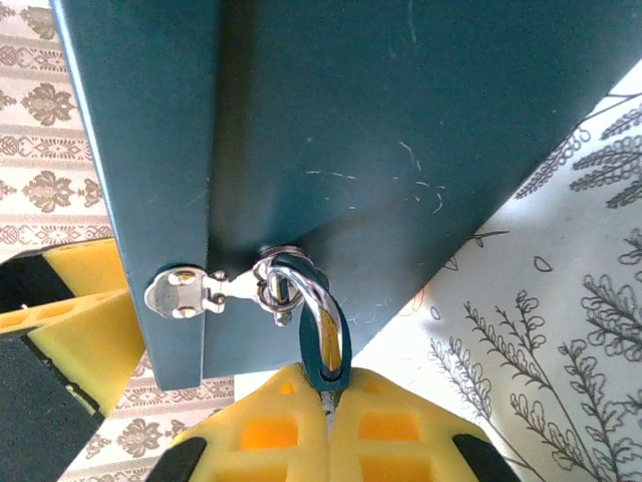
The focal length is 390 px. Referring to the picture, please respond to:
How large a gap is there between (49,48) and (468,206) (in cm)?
78.9

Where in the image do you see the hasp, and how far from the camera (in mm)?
[196,291], 81 mm

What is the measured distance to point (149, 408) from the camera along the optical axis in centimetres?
68.2

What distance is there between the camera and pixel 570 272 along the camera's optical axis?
67mm

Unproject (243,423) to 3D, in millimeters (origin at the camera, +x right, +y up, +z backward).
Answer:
(-14, -32, -69)

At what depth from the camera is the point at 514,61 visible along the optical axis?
0.055 m

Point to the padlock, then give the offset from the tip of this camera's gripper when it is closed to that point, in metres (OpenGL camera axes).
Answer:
[323, 339], offset (-0.001, 0.014, 0.009)

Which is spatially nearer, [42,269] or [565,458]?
[565,458]

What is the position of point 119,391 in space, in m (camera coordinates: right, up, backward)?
(-0.064, -0.047, -0.122)

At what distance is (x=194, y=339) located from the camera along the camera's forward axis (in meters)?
0.103

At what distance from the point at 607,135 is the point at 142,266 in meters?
0.083

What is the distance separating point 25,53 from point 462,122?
31.52 inches

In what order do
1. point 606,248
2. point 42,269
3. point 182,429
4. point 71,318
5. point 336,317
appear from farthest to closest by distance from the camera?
point 182,429
point 42,269
point 71,318
point 336,317
point 606,248

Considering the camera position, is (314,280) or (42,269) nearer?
(314,280)

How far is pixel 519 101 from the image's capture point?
0.202ft

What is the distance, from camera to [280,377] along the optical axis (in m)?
0.086

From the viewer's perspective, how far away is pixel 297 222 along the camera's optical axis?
76mm

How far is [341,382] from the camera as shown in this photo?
8.1 cm

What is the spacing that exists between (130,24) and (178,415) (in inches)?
30.56
